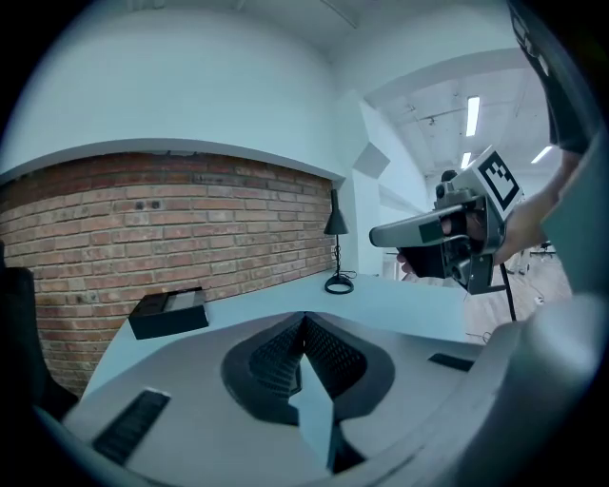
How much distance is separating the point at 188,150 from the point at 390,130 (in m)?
2.93

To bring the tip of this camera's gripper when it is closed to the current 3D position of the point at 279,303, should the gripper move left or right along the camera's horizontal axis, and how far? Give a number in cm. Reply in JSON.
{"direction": "left", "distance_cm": 10.8}

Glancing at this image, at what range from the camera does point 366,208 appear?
1.00 metres

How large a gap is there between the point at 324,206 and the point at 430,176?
19.392 feet

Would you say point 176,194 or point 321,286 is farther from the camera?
point 321,286

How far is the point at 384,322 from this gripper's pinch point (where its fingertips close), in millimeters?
400

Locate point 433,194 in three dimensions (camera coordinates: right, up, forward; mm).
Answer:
(4794, 1744, 4091)

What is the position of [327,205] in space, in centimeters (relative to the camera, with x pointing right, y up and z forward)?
(17.1, 25.8, 100.9)

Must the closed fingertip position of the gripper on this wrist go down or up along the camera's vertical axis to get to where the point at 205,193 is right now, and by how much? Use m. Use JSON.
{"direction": "up", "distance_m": 0.260}

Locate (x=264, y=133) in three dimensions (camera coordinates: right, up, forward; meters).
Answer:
(-0.183, 0.493, 0.549)

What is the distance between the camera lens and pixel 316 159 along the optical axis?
0.76m

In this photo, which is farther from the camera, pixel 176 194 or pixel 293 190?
pixel 293 190

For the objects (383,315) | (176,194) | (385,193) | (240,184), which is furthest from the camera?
(385,193)

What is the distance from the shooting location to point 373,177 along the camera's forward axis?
108.5cm

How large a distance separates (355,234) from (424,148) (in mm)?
4207

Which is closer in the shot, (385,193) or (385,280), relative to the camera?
(385,280)

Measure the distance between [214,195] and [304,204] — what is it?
0.52 m

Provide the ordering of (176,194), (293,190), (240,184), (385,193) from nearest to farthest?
1. (176,194)
2. (240,184)
3. (293,190)
4. (385,193)

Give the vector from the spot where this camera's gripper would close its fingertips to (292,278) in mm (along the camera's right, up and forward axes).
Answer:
(-76, -164, 712)

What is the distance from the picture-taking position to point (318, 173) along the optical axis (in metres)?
0.85

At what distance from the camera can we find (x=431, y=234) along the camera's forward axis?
0.354 ft

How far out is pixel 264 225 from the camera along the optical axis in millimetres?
710

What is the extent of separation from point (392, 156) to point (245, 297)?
2507 millimetres

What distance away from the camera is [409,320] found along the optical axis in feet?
1.15

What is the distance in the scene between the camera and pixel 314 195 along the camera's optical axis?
0.93 m

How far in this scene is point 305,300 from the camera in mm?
570

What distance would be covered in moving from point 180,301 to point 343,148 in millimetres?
1240
